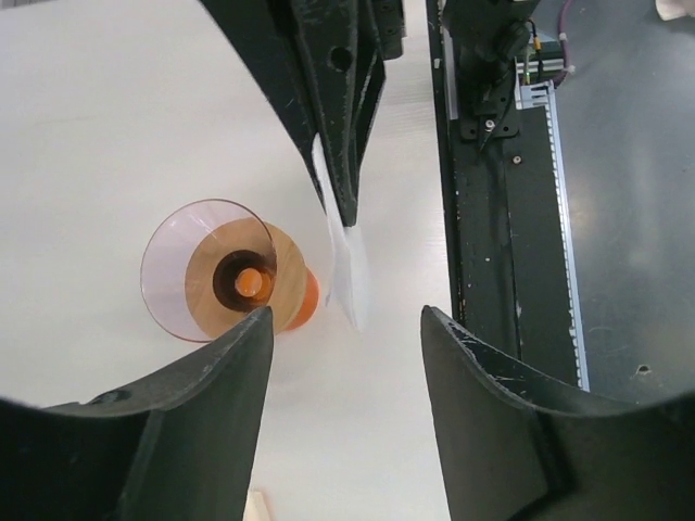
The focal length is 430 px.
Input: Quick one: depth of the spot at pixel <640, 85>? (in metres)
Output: 0.513 m
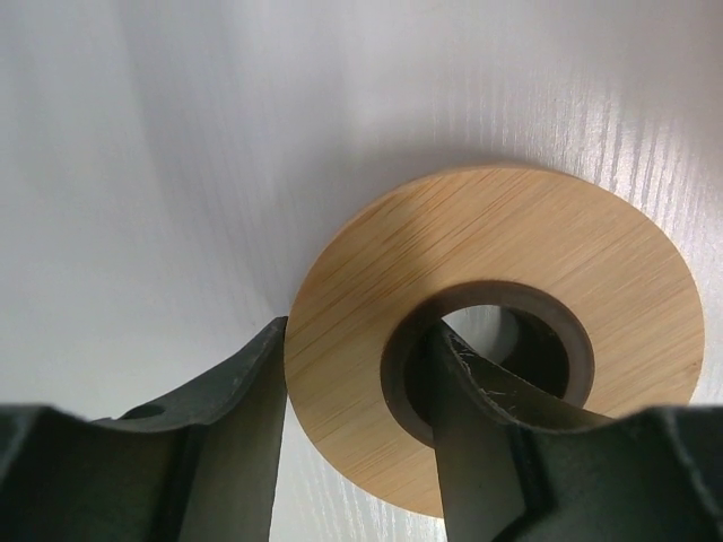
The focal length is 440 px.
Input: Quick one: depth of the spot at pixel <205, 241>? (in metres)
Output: 0.146 m
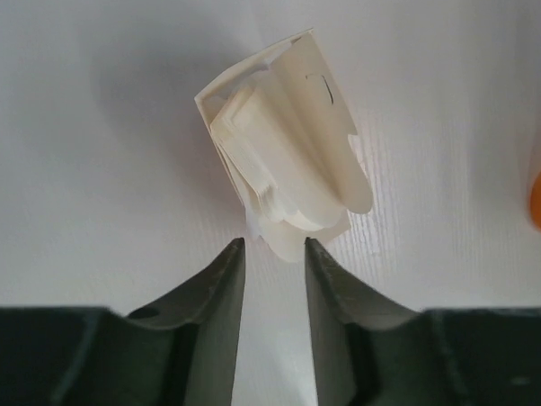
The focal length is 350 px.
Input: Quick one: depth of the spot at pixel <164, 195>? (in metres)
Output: 0.260 m
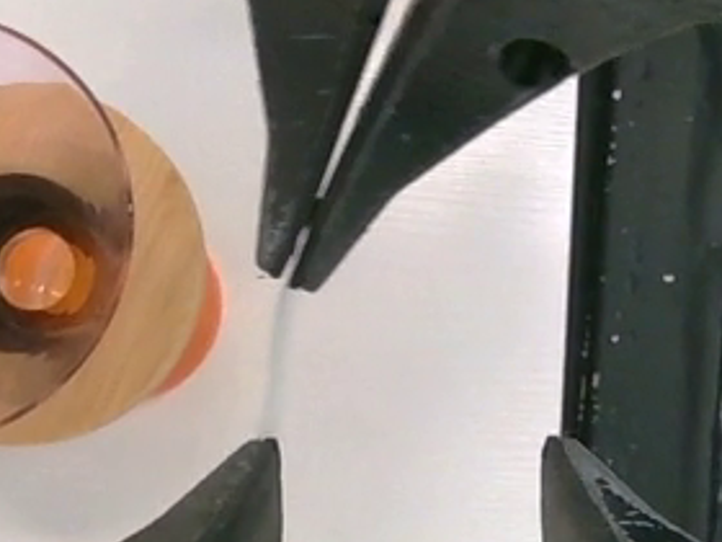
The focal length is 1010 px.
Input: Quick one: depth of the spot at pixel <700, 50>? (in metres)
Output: 0.478 m
